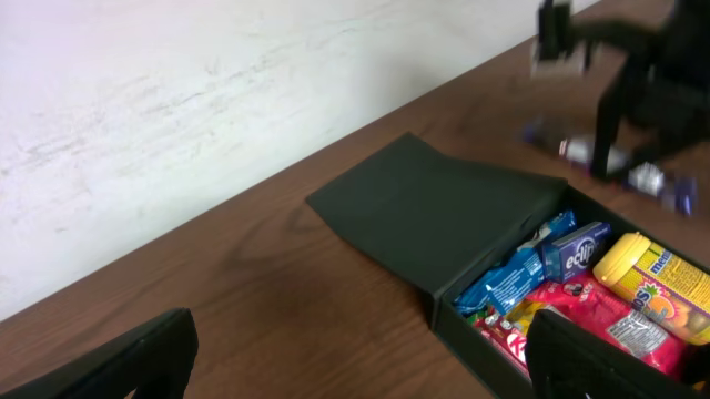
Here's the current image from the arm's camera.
Question: To start with the leftmost of the two items in the image, which should the arm pick up, the blue packet at pixel [506, 283] or the lid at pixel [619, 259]?
Answer: The blue packet

Question: Which side of the blue packet at pixel [506, 283], left or right as the camera sees it, would you poke so that it slides closer to the lid?
Answer: Left

Question: To spot the container at pixel [661, 284] near the end of an edge-to-edge sweep of the photo, should the sweep begin at the left or right edge?
Answer: Left

